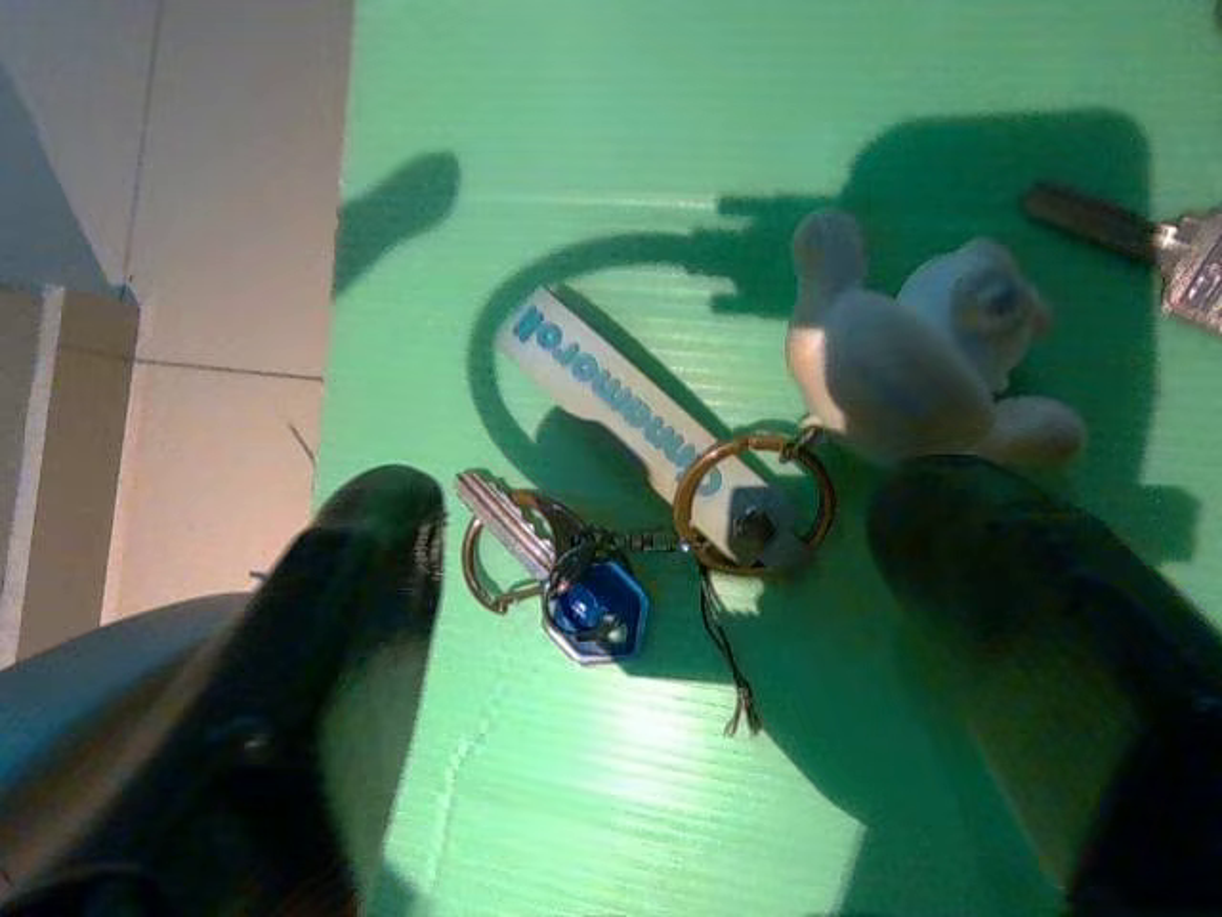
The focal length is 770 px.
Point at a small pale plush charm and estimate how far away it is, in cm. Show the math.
Location: (902, 377)
Edges: (787, 336), (1033, 339)
Apparent span = √((1033 − 787)² + (339 − 336)²) = 246 px
True span ≈ 3.7 cm
Distance from the camera = focal length × true span / apparent span = 770 × 3.7 / 246 = 11.6 cm
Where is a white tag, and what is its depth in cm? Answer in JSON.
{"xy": [592, 381], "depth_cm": 13.5}
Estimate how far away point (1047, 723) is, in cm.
7.2
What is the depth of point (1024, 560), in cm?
7.5
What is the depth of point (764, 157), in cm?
13.5
